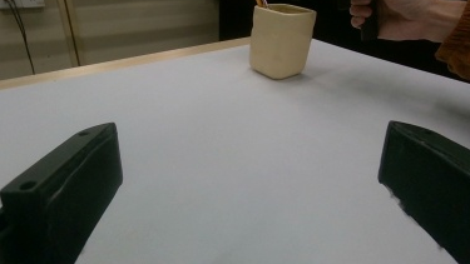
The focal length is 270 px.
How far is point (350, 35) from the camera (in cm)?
102.5
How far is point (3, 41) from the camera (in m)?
1.181
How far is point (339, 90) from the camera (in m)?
0.445
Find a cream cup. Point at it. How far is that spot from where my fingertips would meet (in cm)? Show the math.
Where the fingertips would meet: pixel (246, 132), depth ≈ 11.4 cm
Cream cup: pixel (281, 41), depth ≈ 42.7 cm
Ahead = object depth − fingertip depth = 42.7 − 11.4 = 31.3 cm
Right of the fingertips ≈ 8.1 cm
Down from the fingertips ≈ -12.1 cm
Total distance = √(ahead² + right² + down²) = √(31.3² + 8.1² + (-12.1)²) = 34.5 cm
